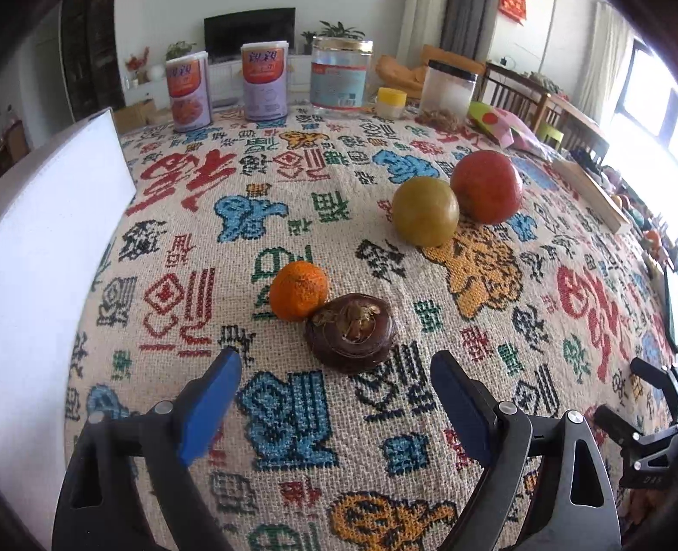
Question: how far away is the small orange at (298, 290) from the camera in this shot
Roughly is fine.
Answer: I'd say 12cm.

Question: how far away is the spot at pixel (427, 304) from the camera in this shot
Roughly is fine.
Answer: I'd say 16cm.

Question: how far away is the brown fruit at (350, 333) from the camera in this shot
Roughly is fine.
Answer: I'd say 12cm.

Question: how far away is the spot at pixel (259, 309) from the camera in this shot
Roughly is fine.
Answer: I'd say 15cm.

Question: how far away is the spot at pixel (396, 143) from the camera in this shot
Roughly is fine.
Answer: I'd say 30cm.

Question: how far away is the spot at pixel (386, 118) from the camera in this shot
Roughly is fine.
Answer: I'd say 36cm.

